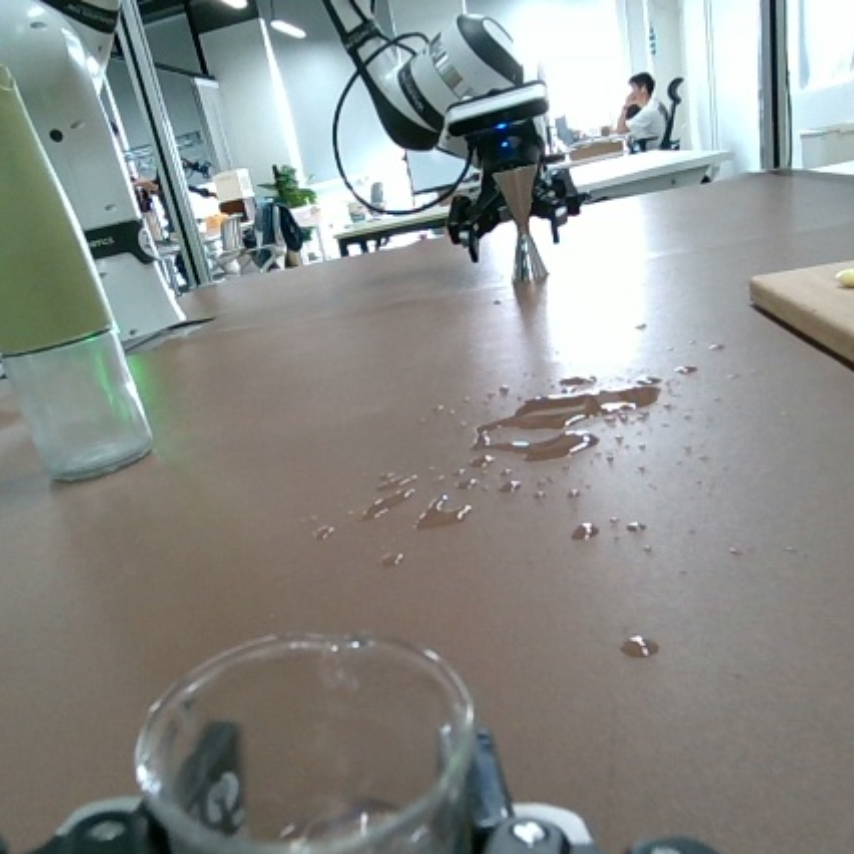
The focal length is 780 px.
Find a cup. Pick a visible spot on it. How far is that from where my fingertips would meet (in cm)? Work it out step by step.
Where the fingertips would meet: pixel (347, 767), depth ≈ 16.4 cm
Cup: pixel (301, 766), depth ≈ 14.9 cm
Forward = object depth − fingertip depth = 14.9 − 16.4 = -1.5 cm
Right of the fingertips ≈ -0.8 cm
Down from the fingertips ≈ -0.5 cm
Total distance = √(forward² + right² + down²) = √((-1.5)² + (-0.8)² + (-0.5)²) = 1.8 cm
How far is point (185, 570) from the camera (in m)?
0.33
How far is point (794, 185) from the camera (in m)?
1.16
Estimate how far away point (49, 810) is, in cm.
20.3
